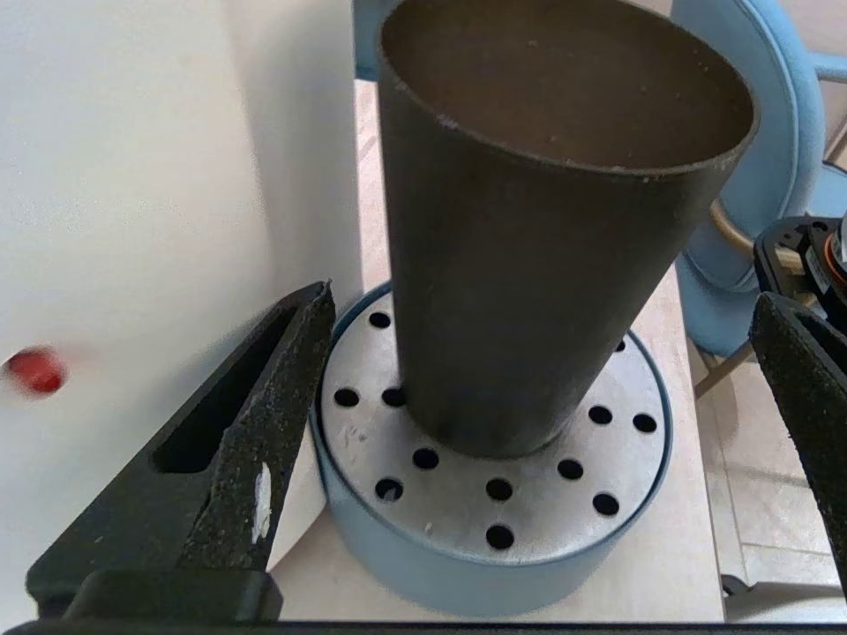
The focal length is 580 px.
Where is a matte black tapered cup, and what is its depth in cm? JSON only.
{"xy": [570, 113], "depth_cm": 15.2}
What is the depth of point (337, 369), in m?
0.192
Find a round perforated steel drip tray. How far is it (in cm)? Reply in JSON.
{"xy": [483, 534], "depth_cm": 16.3}
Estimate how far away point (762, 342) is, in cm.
11.5
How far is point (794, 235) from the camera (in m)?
0.445
